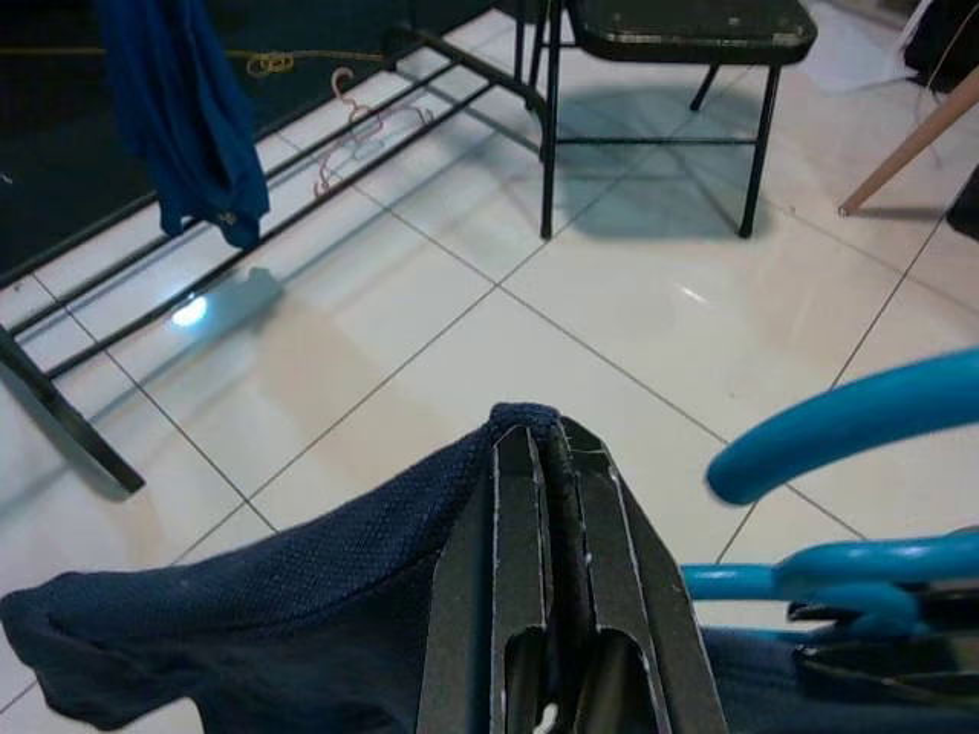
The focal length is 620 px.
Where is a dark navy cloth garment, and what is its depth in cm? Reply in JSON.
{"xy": [181, 106], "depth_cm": 72.5}
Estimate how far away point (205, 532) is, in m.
0.832
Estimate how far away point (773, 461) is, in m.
0.096
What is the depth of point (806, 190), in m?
1.303
